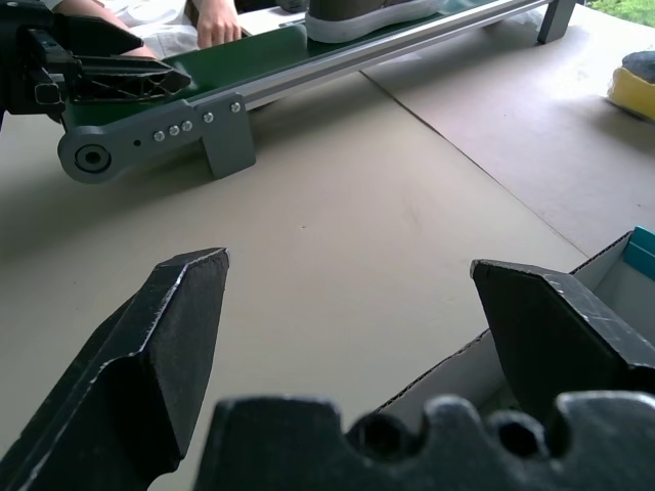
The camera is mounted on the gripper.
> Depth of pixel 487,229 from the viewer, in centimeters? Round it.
28 cm
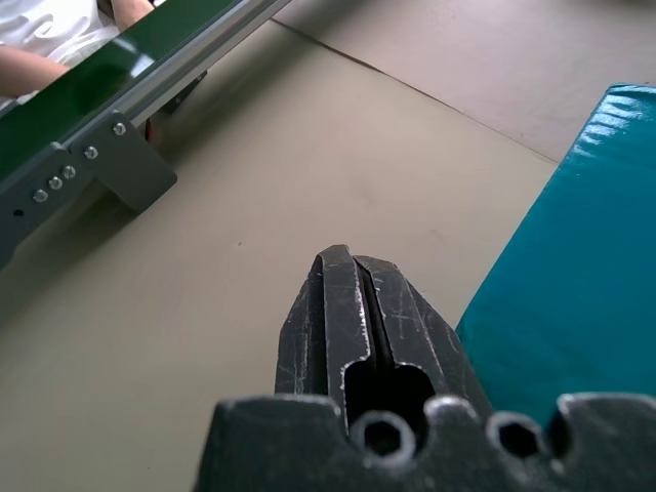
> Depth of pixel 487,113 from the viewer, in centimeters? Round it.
24 cm
